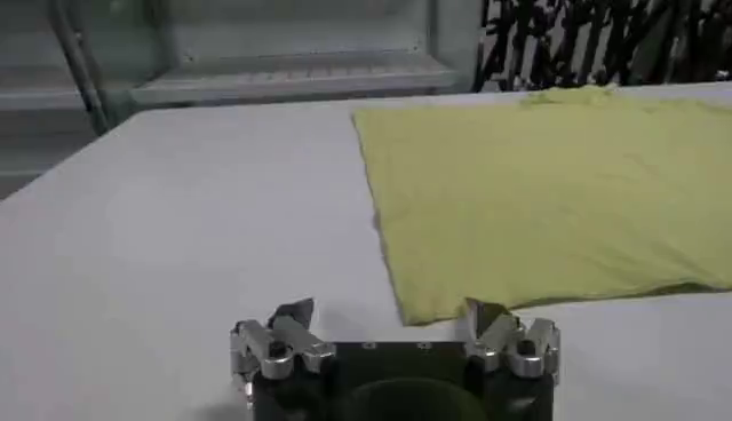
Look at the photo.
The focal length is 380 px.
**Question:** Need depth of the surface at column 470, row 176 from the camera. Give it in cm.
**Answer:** It's roughly 38.1 cm from the lens.

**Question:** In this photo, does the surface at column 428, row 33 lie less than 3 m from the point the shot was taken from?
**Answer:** Yes

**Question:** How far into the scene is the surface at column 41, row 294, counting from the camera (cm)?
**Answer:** 24.9 cm from the camera.

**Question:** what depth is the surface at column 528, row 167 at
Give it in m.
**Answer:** Its depth is about 0.396 m.

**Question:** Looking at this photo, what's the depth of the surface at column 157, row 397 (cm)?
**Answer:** The depth is 18.4 cm.

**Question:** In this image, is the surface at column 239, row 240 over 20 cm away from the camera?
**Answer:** Yes

